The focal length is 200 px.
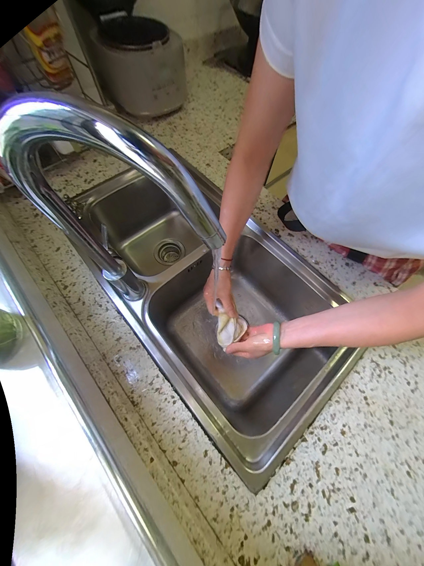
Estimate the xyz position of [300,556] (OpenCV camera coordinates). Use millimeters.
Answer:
(127, 393, 286)

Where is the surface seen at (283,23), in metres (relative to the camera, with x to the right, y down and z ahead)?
(0.068, -0.248, 0.190)

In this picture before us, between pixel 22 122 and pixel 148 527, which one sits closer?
pixel 22 122

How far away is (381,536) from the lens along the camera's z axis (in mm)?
298

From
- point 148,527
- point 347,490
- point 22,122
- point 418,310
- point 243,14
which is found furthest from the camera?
point 243,14

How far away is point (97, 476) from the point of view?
235 mm

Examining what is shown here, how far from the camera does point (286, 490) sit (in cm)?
31.6

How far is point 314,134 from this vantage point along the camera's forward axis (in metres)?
0.236

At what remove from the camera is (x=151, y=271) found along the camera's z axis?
2.853 ft

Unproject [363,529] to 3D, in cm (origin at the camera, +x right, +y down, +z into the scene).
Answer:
(22.9, 37.3, 30.1)

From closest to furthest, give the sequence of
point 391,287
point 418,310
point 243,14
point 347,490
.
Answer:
1. point 418,310
2. point 347,490
3. point 391,287
4. point 243,14

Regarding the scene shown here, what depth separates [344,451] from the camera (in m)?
0.338

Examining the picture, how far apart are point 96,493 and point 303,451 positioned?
0.311 m

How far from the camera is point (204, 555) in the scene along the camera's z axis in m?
0.256

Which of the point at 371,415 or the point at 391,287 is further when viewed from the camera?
the point at 391,287

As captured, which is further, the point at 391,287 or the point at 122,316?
the point at 391,287

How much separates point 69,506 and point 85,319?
0.912ft

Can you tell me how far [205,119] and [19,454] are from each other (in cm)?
93.5

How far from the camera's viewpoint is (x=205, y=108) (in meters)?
0.733

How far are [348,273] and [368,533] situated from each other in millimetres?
445

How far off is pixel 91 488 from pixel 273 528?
0.275 m

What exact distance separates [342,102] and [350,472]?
51.5 cm

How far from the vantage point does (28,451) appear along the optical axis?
241 millimetres
